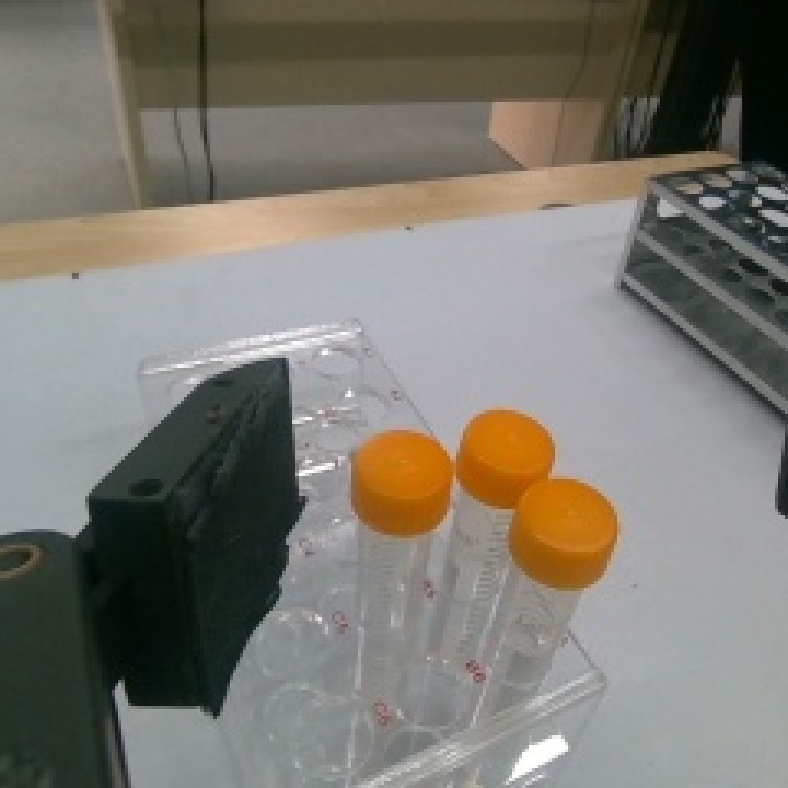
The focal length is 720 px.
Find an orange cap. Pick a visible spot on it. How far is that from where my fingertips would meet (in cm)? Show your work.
Where the fingertips would meet: pixel (529, 407), depth ≈ 11.2 cm
Orange cap: pixel (566, 526), depth ≈ 13.9 cm
Ahead = object depth − fingertip depth = 13.9 − 11.2 = 2.7 cm
Right of the fingertips ≈ 1.0 cm
Down from the fingertips ≈ 2.4 cm
Total distance = √(ahead² + right² + down²) = √(2.7² + 1.0² + 2.4²) = 3.7 cm
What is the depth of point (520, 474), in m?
0.150
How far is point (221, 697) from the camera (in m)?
0.074
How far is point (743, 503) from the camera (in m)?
0.321
